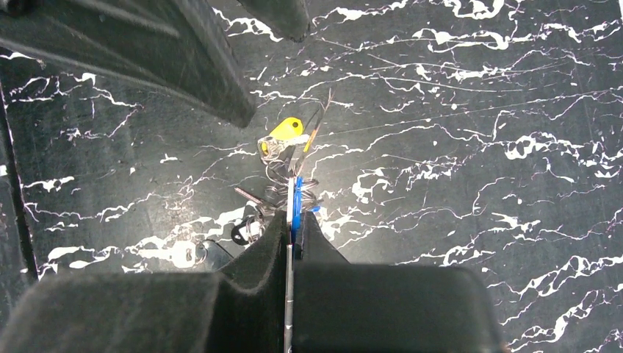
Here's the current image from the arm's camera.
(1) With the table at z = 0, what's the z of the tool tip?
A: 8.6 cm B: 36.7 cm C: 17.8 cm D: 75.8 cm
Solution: C: 17.8 cm
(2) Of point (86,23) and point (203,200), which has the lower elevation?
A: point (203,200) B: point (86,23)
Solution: A: point (203,200)
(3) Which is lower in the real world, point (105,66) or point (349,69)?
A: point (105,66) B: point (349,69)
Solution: B: point (349,69)
